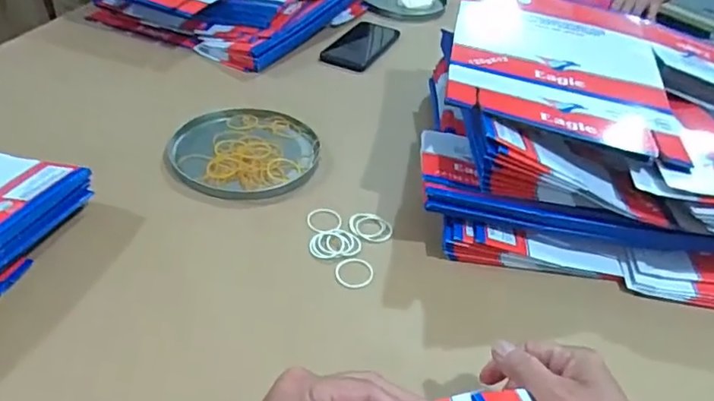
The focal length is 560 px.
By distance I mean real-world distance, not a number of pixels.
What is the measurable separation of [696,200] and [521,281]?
0.545 ft

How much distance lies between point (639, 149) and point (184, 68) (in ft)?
1.980

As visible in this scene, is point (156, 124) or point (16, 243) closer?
point (16, 243)

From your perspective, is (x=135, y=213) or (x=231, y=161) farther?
(x=231, y=161)

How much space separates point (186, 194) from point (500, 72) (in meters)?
0.350

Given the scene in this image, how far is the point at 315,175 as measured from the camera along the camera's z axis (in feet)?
2.054

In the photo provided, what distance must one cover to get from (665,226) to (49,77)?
76.2 cm

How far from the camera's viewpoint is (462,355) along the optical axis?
456mm

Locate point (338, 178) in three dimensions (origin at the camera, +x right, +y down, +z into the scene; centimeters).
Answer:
(-2.1, -2.5, 62.6)

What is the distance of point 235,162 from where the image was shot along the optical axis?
0.621 metres

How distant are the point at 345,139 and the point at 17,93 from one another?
437 mm

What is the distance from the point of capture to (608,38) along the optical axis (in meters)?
0.662

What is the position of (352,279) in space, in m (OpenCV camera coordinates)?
(-0.005, 0.073, 0.512)

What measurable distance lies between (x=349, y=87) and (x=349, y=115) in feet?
0.250

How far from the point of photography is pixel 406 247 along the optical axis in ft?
1.810

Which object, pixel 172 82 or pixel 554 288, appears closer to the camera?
pixel 554 288

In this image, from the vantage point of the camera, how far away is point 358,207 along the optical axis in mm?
591

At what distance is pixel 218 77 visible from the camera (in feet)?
2.624

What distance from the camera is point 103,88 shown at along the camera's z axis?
766 mm

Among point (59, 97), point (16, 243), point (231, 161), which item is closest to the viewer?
point (16, 243)

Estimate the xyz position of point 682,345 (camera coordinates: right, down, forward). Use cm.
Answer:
(29.0, 12.9, 49.8)

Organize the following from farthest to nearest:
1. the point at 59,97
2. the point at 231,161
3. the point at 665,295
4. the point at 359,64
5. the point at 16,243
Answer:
the point at 359,64
the point at 59,97
the point at 231,161
the point at 665,295
the point at 16,243

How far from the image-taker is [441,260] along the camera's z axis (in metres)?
0.540
